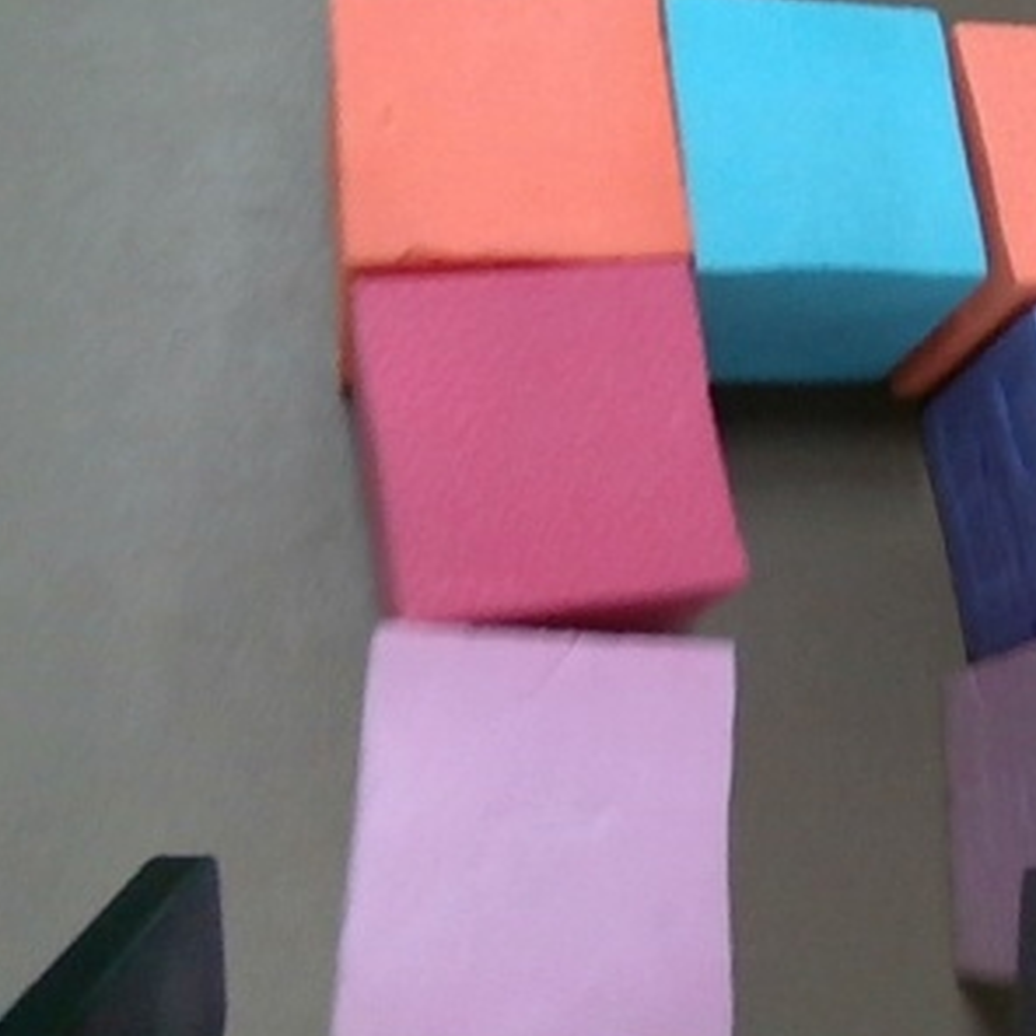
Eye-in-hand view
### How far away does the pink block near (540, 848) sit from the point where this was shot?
20.8 cm.

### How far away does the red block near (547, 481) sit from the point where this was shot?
22.7 cm.

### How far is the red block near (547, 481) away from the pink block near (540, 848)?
5.9 cm.

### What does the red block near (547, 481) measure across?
5.8 cm.

